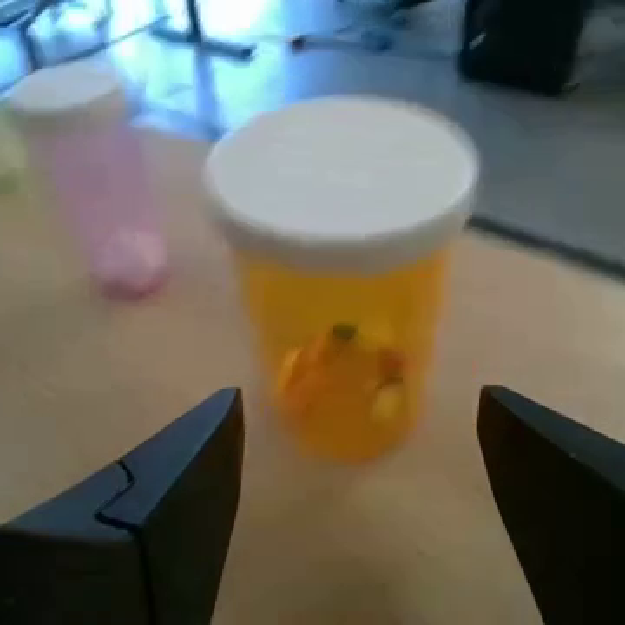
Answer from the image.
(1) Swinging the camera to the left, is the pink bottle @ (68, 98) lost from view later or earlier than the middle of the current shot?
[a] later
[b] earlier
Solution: a
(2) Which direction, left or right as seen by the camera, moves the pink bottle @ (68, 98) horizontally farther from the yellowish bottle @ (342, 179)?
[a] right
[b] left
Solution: b
